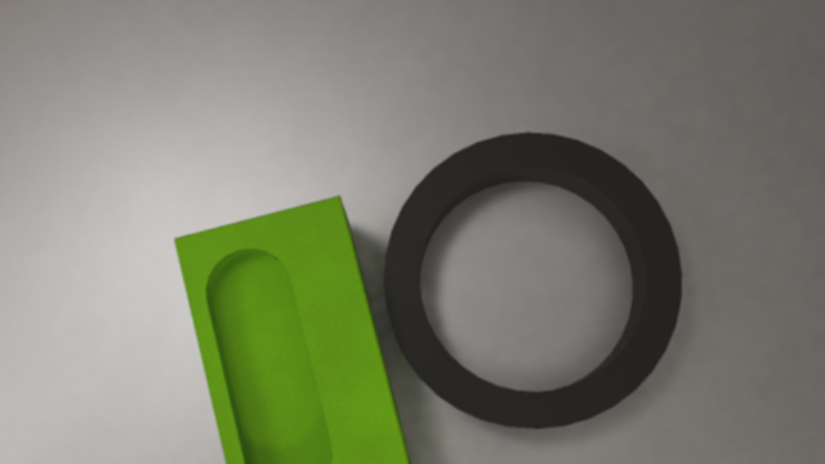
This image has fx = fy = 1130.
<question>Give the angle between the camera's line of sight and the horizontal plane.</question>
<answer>81°</answer>
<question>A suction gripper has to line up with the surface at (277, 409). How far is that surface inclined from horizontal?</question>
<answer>0°</answer>
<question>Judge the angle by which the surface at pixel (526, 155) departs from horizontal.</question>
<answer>0°</answer>
